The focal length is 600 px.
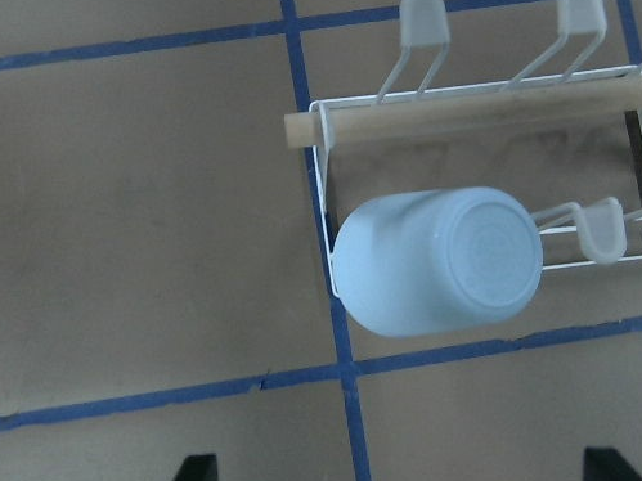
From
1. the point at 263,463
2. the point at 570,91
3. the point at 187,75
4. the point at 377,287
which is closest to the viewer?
the point at 570,91

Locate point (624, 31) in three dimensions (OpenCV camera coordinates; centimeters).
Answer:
(21.3, -14.7, 41.0)

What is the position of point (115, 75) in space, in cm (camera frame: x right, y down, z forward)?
(-13.9, -11.2, 41.4)

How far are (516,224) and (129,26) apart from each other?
309 mm

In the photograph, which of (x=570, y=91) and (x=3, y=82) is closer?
(x=570, y=91)

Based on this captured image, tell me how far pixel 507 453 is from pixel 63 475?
28.3 cm

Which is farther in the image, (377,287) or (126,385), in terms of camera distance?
(126,385)

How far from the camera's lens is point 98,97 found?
413 millimetres

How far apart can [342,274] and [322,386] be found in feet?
0.392

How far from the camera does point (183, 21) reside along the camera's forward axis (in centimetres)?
41.8

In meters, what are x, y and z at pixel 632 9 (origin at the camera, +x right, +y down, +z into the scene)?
(0.220, -0.163, 0.412)

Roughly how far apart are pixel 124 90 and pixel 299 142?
23.1 centimetres

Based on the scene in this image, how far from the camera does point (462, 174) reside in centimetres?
40.1

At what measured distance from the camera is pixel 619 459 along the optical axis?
0.133 metres

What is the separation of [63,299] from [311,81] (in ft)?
0.715

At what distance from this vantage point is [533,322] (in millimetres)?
389

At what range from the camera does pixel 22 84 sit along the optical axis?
1.361 ft

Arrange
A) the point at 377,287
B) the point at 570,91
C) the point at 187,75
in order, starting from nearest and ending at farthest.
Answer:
the point at 570,91 < the point at 377,287 < the point at 187,75

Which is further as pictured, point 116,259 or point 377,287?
point 116,259

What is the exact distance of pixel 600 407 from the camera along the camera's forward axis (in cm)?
38.2

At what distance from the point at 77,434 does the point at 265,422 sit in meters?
0.119

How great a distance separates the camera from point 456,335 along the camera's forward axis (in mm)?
389

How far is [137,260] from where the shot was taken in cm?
39.9
